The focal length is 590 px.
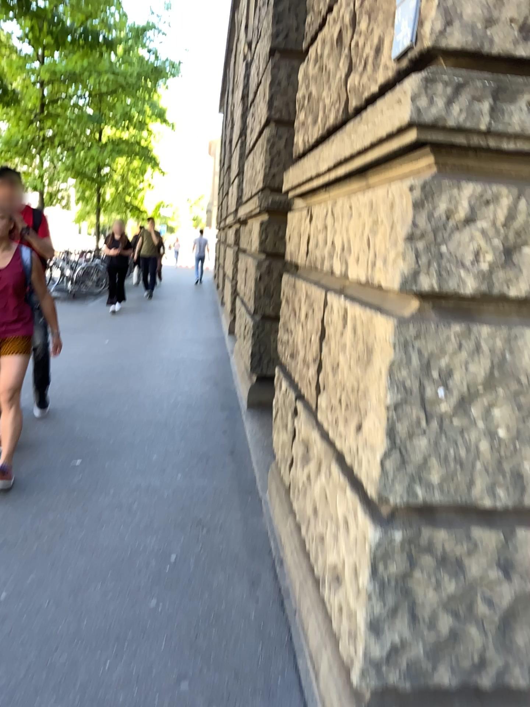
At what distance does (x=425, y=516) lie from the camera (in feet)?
4.86

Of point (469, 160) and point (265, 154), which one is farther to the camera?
point (265, 154)

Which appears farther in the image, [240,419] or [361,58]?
[240,419]

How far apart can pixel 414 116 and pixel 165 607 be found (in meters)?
1.93

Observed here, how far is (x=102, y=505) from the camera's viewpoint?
3070 millimetres

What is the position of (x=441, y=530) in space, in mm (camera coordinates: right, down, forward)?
(435, 443, 1461)

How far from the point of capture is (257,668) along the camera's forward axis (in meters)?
1.97

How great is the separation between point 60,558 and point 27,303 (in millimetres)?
1562

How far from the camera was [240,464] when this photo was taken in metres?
3.81

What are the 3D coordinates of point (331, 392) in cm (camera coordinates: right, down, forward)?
(21, 13, 191)

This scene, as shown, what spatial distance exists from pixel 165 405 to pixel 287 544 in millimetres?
2621

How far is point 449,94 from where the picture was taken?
4.01ft

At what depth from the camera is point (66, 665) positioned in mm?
1929

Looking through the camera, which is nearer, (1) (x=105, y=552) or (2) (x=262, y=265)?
(1) (x=105, y=552)

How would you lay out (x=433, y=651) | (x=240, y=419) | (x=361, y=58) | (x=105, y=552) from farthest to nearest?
(x=240, y=419)
(x=105, y=552)
(x=361, y=58)
(x=433, y=651)

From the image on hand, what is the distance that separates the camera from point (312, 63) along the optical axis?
2.57 m

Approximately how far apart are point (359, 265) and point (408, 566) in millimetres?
795

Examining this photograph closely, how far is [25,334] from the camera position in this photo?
3441 millimetres

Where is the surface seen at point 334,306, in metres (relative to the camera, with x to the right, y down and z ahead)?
(0.22, -0.15, 1.92)

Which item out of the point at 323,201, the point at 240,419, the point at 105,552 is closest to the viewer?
the point at 323,201

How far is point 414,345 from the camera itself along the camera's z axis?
1.36 metres

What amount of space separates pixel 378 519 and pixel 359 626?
0.92ft

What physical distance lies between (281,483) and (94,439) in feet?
5.65
